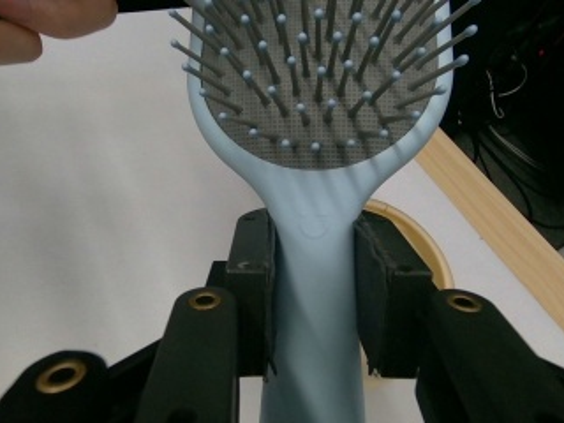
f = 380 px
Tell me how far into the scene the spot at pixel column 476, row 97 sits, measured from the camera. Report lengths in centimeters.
About 139.9 cm.
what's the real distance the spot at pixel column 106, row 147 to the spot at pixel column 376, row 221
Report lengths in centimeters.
About 29.0 cm.
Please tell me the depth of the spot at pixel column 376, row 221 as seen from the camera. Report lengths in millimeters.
About 97 mm.
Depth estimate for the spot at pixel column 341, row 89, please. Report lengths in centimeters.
About 9.4 cm.
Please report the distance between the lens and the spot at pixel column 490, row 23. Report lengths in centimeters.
About 110.8 cm.
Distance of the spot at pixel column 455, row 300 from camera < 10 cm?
Yep.
